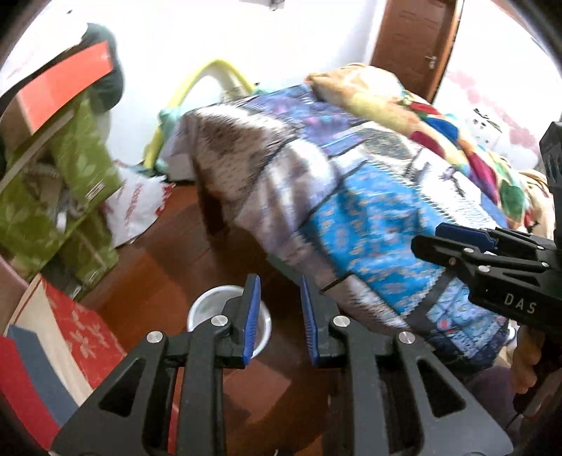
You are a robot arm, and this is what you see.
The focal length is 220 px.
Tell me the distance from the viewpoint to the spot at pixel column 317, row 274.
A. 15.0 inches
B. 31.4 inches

A

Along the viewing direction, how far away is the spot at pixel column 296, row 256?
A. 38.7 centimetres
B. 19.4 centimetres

A

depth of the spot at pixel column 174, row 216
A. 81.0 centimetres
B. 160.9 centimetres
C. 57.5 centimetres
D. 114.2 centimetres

A

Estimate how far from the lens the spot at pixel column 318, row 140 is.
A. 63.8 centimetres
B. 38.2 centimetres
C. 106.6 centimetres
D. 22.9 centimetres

B

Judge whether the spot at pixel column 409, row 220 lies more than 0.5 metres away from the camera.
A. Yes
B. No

B

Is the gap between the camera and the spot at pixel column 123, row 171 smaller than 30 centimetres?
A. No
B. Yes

A

